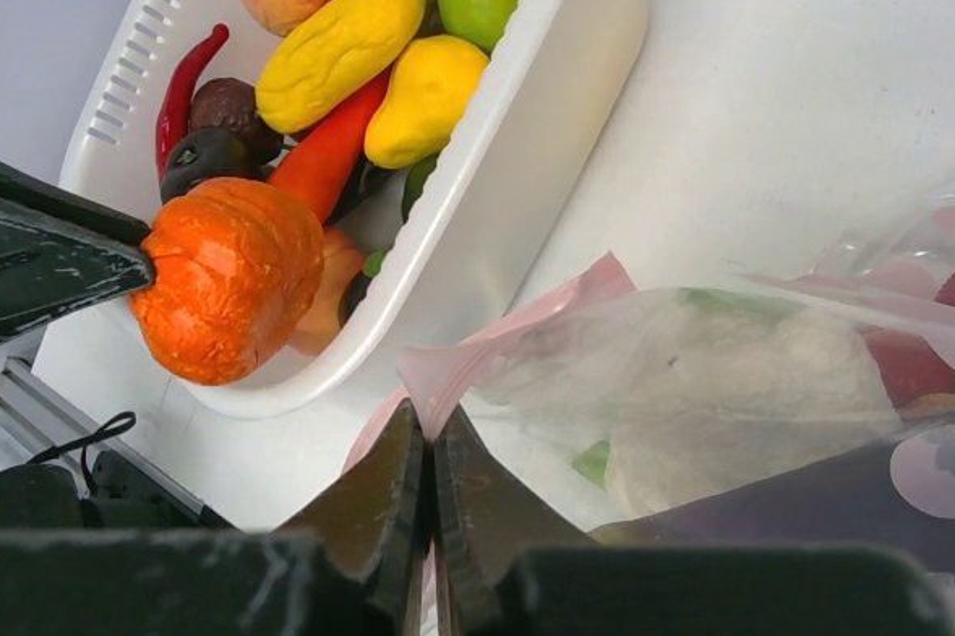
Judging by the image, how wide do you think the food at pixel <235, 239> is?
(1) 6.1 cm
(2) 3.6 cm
1
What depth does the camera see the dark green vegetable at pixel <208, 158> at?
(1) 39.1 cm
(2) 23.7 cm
1
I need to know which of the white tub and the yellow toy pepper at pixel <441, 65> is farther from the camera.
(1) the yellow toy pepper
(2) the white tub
1
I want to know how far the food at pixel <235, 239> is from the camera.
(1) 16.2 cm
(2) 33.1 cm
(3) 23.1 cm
3
